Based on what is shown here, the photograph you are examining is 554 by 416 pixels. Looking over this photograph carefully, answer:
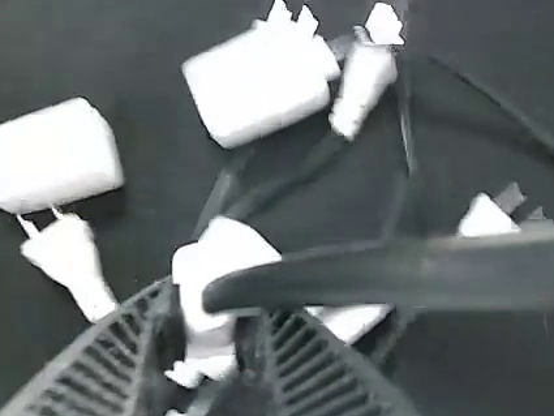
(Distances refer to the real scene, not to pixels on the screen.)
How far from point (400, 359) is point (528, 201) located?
0.265ft

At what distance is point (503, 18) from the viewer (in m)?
0.265

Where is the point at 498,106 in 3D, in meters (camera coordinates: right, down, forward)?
(0.092, -0.042, 0.251)

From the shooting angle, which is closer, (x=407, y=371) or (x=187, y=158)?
(x=407, y=371)

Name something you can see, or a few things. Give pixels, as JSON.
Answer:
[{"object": "blurry black cable", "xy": [430, 273]}, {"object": "small white plastic plug", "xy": [222, 258]}]

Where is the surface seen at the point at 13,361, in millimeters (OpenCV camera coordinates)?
(-97, 57, 216)

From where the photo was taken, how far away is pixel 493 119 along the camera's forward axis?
9.80 inches

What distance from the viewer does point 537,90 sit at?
253 mm

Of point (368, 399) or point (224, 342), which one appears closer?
point (368, 399)

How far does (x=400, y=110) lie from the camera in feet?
0.822

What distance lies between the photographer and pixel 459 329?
0.722 ft

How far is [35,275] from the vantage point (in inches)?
8.92

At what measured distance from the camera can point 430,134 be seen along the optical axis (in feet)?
0.809

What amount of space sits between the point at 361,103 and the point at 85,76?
120 millimetres

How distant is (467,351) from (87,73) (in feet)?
0.630

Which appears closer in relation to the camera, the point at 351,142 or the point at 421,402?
the point at 421,402

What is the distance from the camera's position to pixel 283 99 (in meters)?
0.231

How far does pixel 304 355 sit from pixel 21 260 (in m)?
0.162
